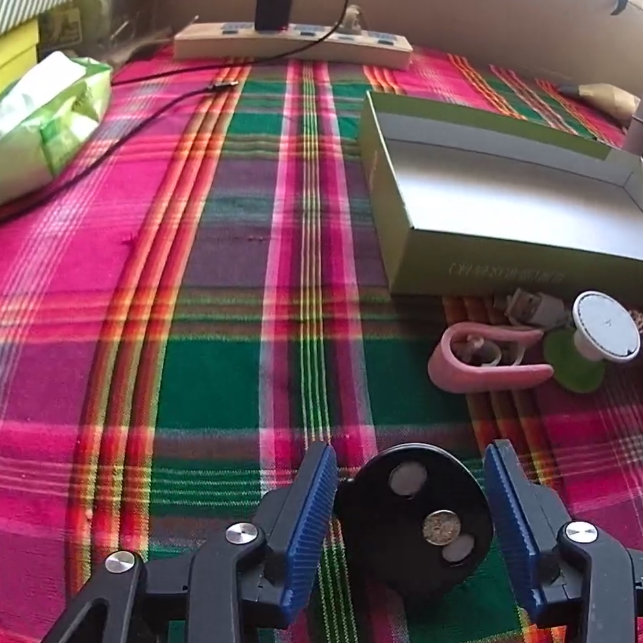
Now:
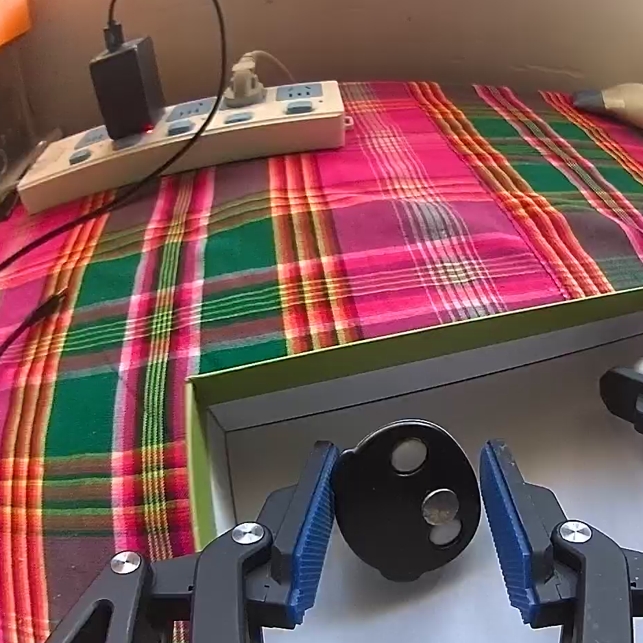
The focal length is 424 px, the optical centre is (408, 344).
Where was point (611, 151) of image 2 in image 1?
[577, 117]
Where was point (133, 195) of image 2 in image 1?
[267, 62]
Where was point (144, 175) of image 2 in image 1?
[277, 53]
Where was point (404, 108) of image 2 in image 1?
[443, 65]
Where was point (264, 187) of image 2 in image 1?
[361, 75]
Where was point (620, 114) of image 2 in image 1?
[589, 100]
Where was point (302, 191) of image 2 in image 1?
[385, 82]
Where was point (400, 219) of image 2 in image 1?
[442, 102]
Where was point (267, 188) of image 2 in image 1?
[364, 76]
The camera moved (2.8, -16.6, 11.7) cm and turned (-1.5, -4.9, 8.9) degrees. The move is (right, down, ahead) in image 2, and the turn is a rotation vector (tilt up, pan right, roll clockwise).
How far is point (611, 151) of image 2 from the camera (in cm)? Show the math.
Match in image 1: (577, 117)
Lens distortion: too large to triangulate
Depth by eye: about 30.5 cm
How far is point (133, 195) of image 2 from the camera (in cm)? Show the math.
Match in image 1: (267, 62)
Lens distortion: too large to triangulate
Depth by eye: about 21.9 cm
